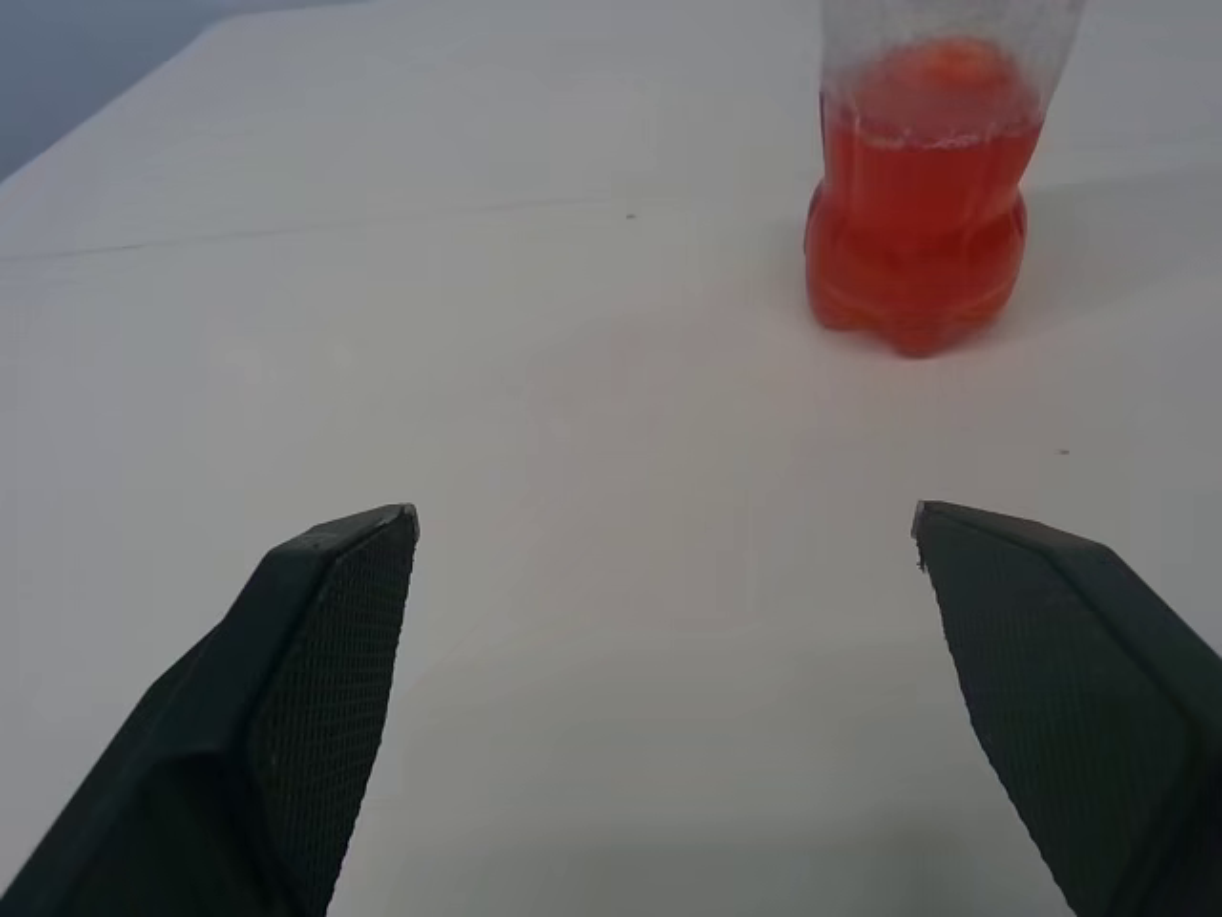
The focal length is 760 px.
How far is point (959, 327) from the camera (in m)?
0.213
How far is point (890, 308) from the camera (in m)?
0.209
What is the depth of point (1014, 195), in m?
0.200
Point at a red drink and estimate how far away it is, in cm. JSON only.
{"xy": [930, 132], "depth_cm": 18.2}
